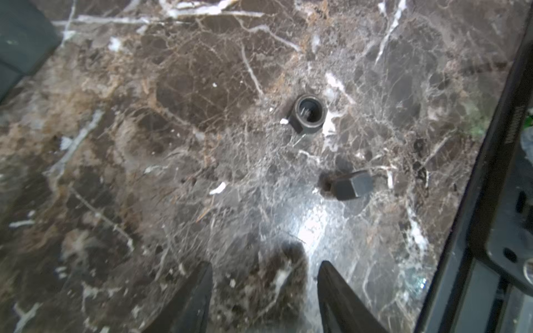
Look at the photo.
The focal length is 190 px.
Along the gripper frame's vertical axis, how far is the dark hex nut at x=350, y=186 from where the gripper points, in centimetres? up: 3.3 cm
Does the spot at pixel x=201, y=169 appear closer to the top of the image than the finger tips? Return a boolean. true
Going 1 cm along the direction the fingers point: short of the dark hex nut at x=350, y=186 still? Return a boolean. true
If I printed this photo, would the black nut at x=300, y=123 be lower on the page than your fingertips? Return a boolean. false
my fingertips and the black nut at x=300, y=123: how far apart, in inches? approx. 3.1 in
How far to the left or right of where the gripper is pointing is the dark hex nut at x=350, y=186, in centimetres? right: 4.7 cm
